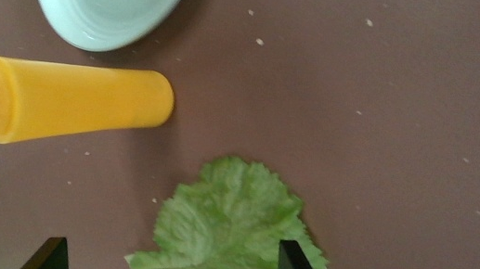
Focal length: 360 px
Operator: Dragging both straight at the camera, does the green lettuce leaf at pixel (221, 226) reach it before the yellow squeeze bottle at pixel (5, 100)?
Robot: no
Operator: If someone behind the camera can't find the yellow squeeze bottle at pixel (5, 100), should I say check to the left or right of the green lettuce leaf at pixel (221, 226)?
Robot: left
Operator: If the yellow squeeze bottle at pixel (5, 100) is towed to the left on screen, is it being pulled toward the green lettuce leaf at pixel (221, 226)?
Robot: no
Operator: Is `depth(the green lettuce leaf at pixel (221, 226)) - depth(the yellow squeeze bottle at pixel (5, 100))` positive or negative?
Robot: positive
Operator: Rotate this image 180 degrees: would the green lettuce leaf at pixel (221, 226) then appear higher than the yellow squeeze bottle at pixel (5, 100)?
Robot: yes
